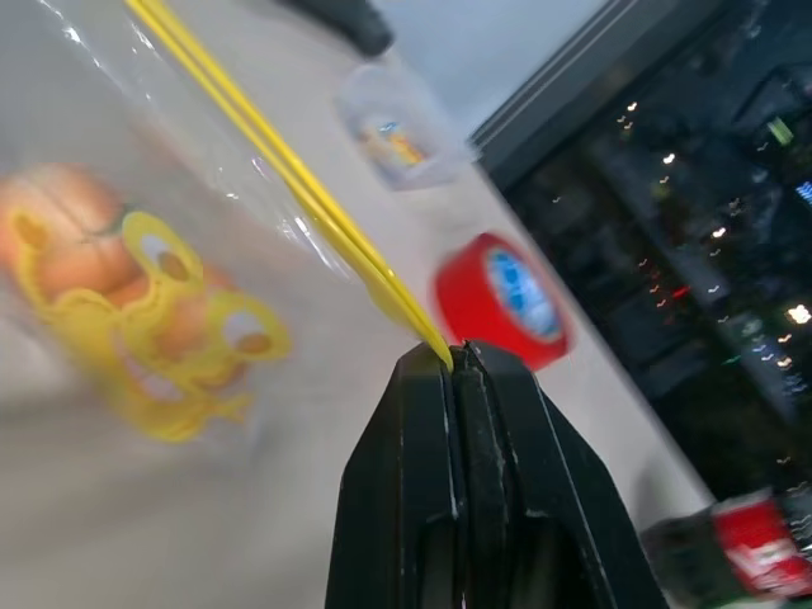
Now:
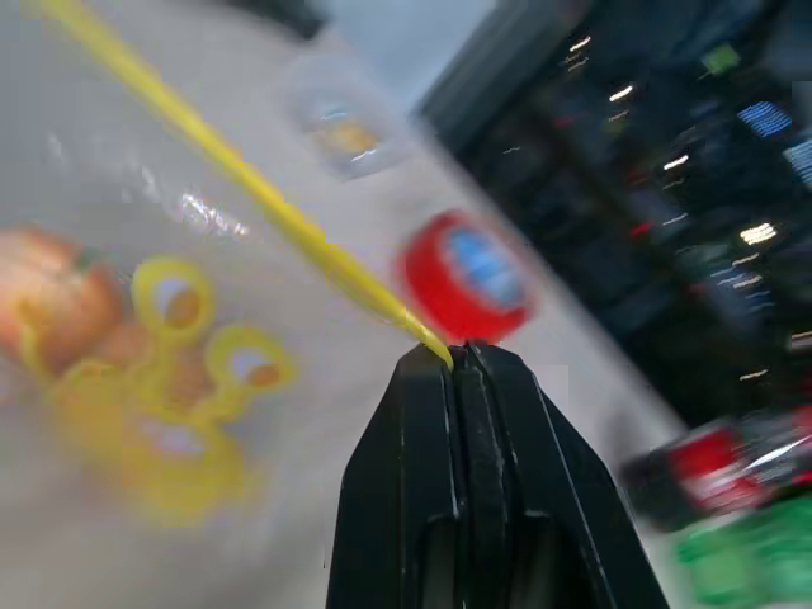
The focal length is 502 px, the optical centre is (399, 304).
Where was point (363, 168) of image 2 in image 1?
[411, 179]
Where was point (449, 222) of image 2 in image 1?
[493, 242]
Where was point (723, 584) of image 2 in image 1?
out of view
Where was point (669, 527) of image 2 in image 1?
[703, 603]
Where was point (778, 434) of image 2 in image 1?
out of view
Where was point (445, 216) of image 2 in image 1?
[490, 235]
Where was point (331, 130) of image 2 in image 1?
[384, 140]
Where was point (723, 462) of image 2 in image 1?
[774, 536]
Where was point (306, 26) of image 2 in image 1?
[373, 43]
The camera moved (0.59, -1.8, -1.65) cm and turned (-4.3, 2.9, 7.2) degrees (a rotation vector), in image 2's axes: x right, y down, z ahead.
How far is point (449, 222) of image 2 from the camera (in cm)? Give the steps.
In image 1: (493, 242)
Lens distortion: small
Corrected for the turn = (493, 242) rotated by (4.3, -2.9, -7.2) degrees = (457, 194)
Parallax in y = 194 - 222 = -28 px
Pixels from centre = 194 - 304 = -110 px
Depth = (focal length * move down - pixels from centre * move ahead) / parallax = (502 * (-1.8) - (-110) * (-1.65)) / (-28) = (-903.6 - 181.5) / (-28) = -1085.1 / (-28) = 38.8 cm
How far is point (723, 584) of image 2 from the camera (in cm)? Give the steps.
In image 1: out of view, so can't triangulate
Estimated depth: about 36.5 cm
